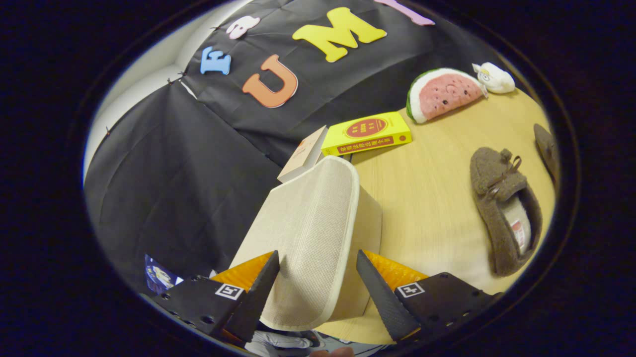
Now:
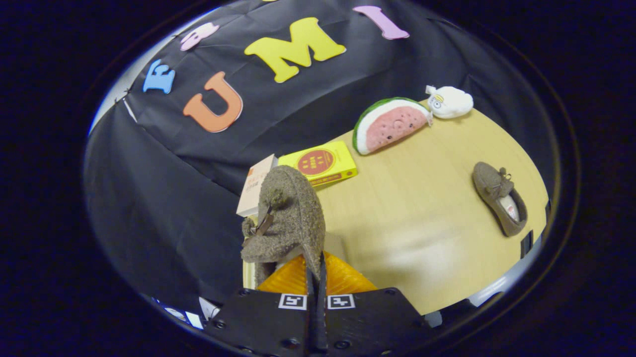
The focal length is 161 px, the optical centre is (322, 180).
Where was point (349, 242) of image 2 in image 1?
[393, 215]
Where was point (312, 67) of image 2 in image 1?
[360, 48]
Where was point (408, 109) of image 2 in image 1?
[458, 76]
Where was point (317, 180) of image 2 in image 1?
[365, 143]
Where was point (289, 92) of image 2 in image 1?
[342, 71]
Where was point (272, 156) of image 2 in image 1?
[323, 127]
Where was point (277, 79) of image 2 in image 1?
[328, 59]
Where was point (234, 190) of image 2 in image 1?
hidden
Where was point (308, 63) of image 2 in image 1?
[355, 45]
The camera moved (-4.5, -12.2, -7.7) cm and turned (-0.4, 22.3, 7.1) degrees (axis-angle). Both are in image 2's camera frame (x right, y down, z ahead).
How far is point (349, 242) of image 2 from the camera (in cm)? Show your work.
In image 1: (393, 215)
Lens distortion: too large to triangulate
Depth by eye ≈ 38.3 cm
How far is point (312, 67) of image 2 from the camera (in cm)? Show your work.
In image 1: (360, 48)
Lens distortion: too large to triangulate
Depth by eye ≈ 52.0 cm
